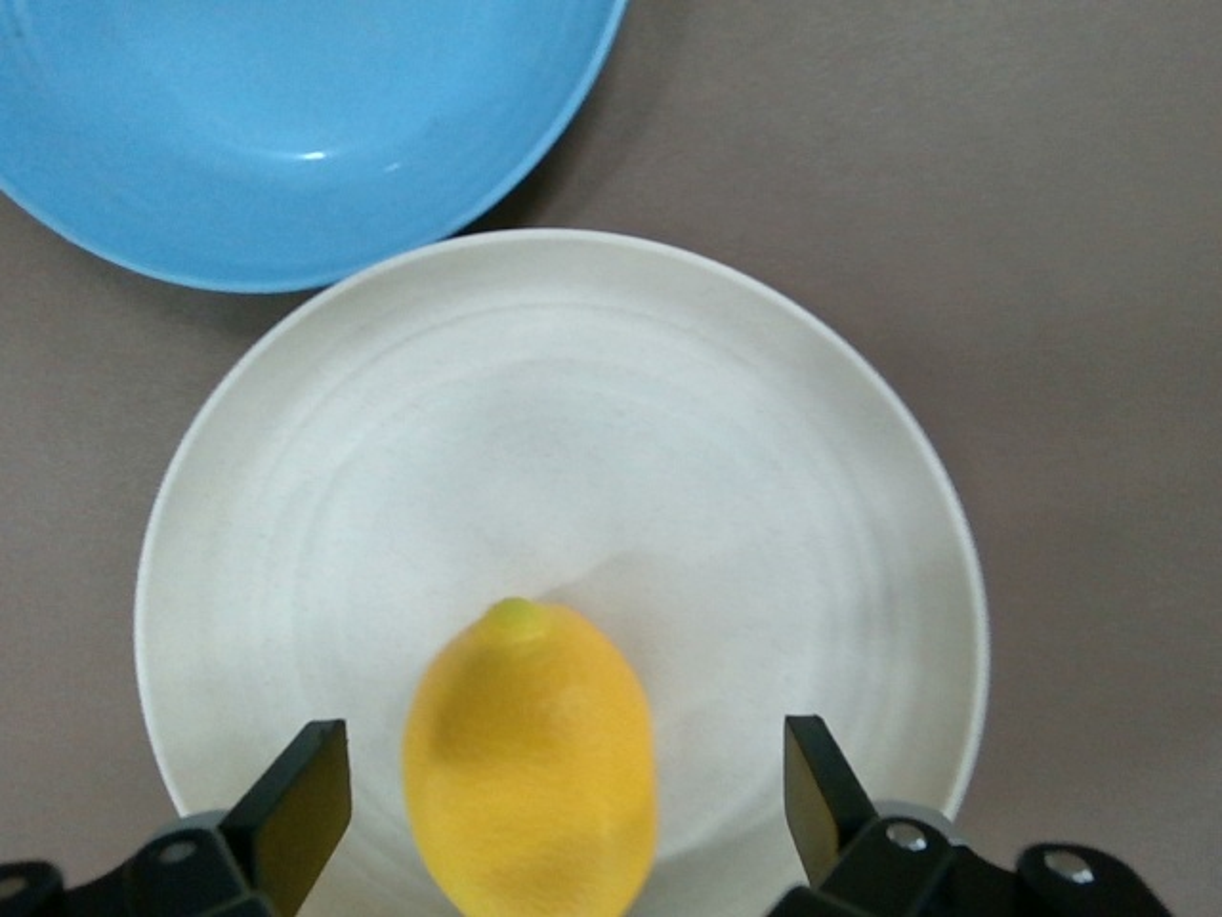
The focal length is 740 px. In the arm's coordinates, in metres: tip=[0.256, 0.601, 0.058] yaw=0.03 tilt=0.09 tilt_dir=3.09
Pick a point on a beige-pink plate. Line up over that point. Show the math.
Beige-pink plate: at (764, 478)
Where the gripper would land: (574, 707)
Offset right in the picture ≈ 0.049 m
Offset up in the picture ≈ 0.050 m
Picture right, in the arm's axes = (cos(yaw), sin(yaw)) = (cos(0.03), sin(0.03)) = (1.000, 0.030)
Picture up, in the arm's axes = (-sin(yaw), cos(yaw)) = (-0.030, 1.000)
Move = offset right * picture right + offset up * picture up = 0.049 * (1.000, 0.030) + 0.050 * (-0.030, 1.000) = (0.048, 0.051) m
Goal = tip + move = (0.256, 0.601) + (0.048, 0.051) = (0.304, 0.652) m
Length of the move = sqrt(0.048^2 + 0.051^2) = 0.070 m
Lined up already (within 0.02 m)? 0.070 >= 0.02, so no
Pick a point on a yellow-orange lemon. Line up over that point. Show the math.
Yellow-orange lemon: at (531, 755)
Where the gripper would land: (574, 707)
Offset right in the picture ≈ -0.009 m
Offset up in the picture ≈ -0.010 m
Picture right, in the arm's axes = (cos(yaw), sin(yaw)) = (cos(0.03), sin(0.03)) = (1.000, 0.030)
Picture up, in the arm's axes = (-sin(yaw), cos(yaw)) = (-0.030, 1.000)
Move = offset right * picture right + offset up * picture up = -0.009 * (1.000, 0.030) + (-0.010) * (-0.030, 1.000) = (-0.009, -0.010) m
Goal = tip + move = (0.256, 0.601) + (-0.009, -0.010) = (0.247, 0.591) m
Length of the move = sqrt((-0.009)^2 + (-0.010)^2) = 0.013 m
Lined up already (within 0.02 m)? 0.013 < 0.02, so yes
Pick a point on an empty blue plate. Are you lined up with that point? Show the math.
Empty blue plate: at (287, 115)
Where the gripper would land: (574, 707)
Offset right in the picture ≈ -0.088 m
Offset up in the picture ≈ 0.156 m
Picture right, in the arm's axes = (cos(yaw), sin(yaw)) = (cos(0.03), sin(0.03)) = (1.000, 0.030)
Picture up, in the arm's axes = (-sin(yaw), cos(yaw)) = (-0.030, 1.000)
Move = offset right * picture right + offset up * picture up = -0.088 * (1.000, 0.030) + 0.156 * (-0.030, 1.000) = (-0.093, 0.153) m
Goal = tip + move = (0.256, 0.601) + (-0.093, 0.153) = (0.163, 0.754) m
Length of the move = sqrt((-0.093)^2 + 0.153^2) = 0.179 m
Lined up (within 0.02 m)? 0.179 >= 0.02, so no
